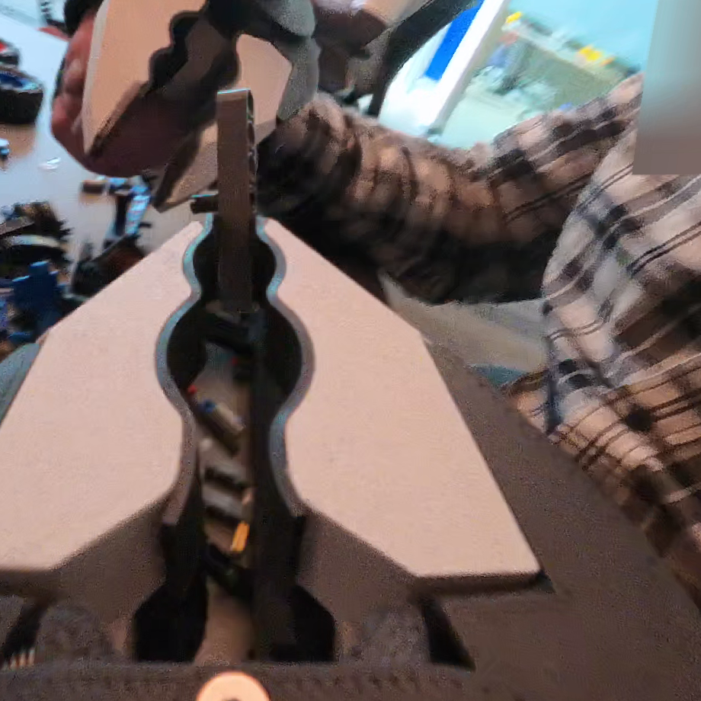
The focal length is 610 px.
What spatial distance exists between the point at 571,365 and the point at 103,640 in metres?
0.328

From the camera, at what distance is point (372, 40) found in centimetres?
192.6

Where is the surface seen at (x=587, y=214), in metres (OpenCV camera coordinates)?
(0.134, -0.082, 0.385)

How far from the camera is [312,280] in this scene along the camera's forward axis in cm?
11.0

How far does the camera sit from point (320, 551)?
7.2 cm

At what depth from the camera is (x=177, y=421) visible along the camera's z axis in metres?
0.080

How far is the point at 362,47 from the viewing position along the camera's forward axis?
1.901 m

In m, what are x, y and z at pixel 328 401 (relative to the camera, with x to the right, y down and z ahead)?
(-0.004, 0.007, 0.086)

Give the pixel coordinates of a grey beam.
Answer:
(233,191)

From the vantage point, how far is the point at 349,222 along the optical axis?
430 mm

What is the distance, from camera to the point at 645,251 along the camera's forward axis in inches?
13.51

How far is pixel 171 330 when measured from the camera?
94 millimetres
